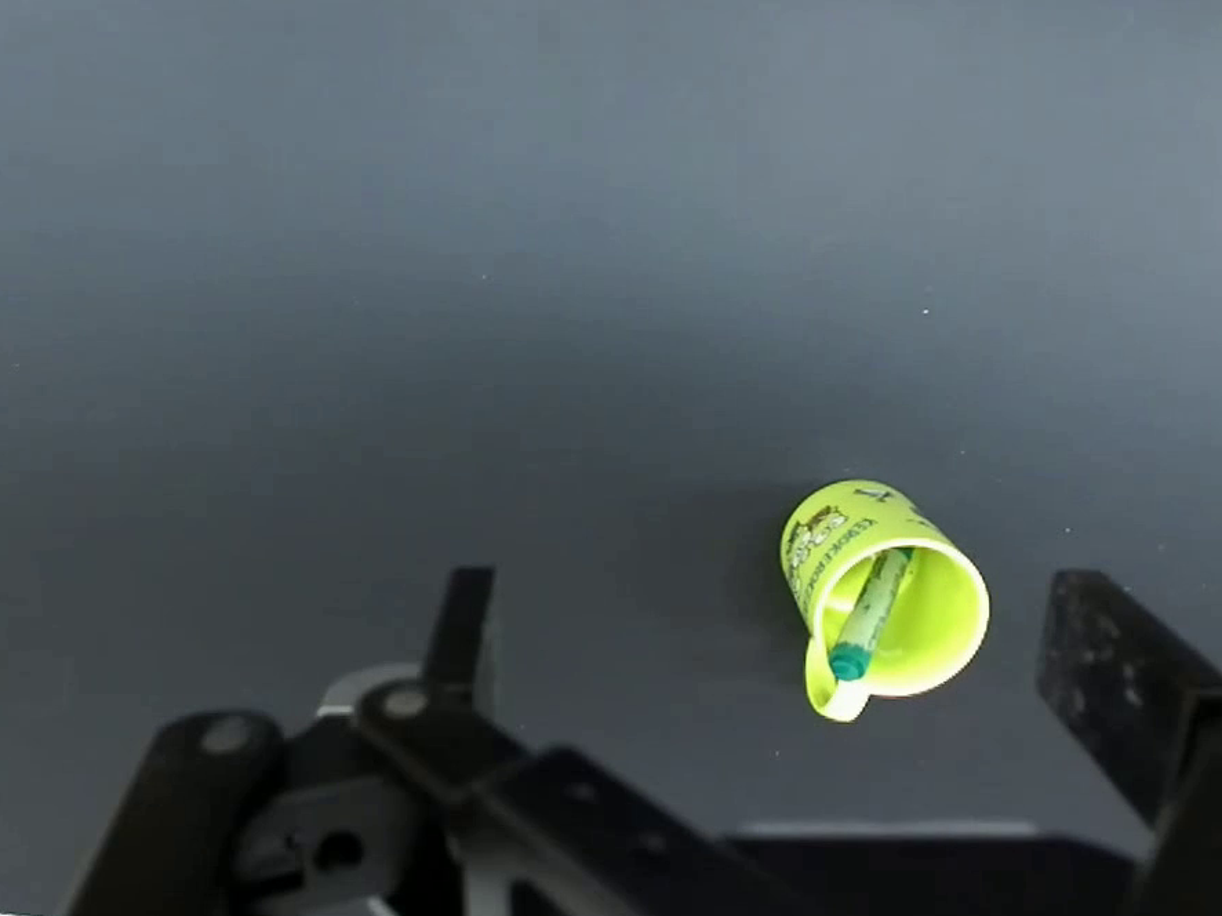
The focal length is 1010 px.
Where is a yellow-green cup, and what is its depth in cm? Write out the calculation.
Position in the image: (854, 520)
Endpoints: (865, 481), (907, 695)
Span in pixels = sqrt((907 - 865)^2 + (695 - 481)^2) = 218 px
Real span ≈ 11.8 cm
Depth = focal length * real span / span in pixels = 1010 * 11.8 / 218 = 54.7 cm
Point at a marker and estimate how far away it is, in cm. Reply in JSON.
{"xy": [861, 631], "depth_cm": 50.4}
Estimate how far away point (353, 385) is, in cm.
55.7
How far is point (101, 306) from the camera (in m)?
0.542
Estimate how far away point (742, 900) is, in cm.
7.7
